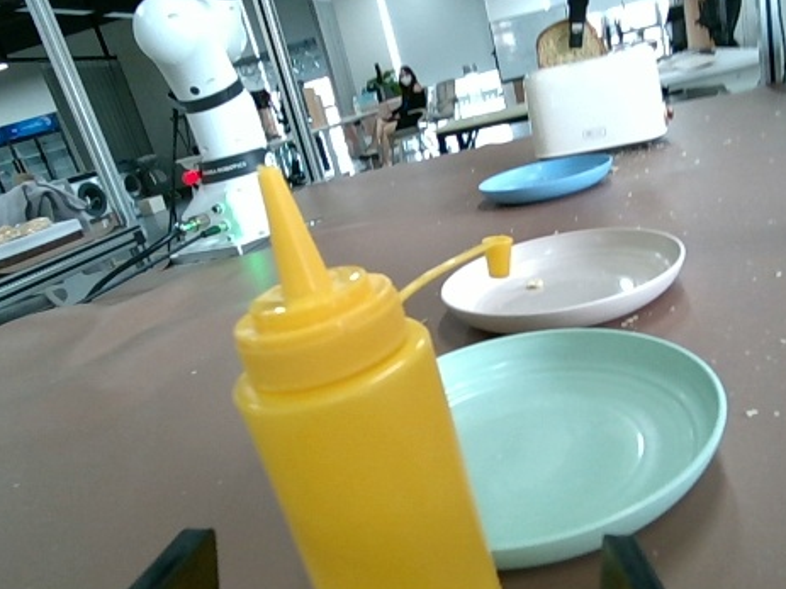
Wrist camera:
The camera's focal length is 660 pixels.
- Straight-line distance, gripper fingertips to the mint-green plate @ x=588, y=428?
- 0.197 metres
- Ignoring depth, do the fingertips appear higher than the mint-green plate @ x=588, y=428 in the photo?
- nope
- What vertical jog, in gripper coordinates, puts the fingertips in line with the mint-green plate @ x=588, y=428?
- down 0.024 metres
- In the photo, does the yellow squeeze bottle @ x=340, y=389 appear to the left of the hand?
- yep
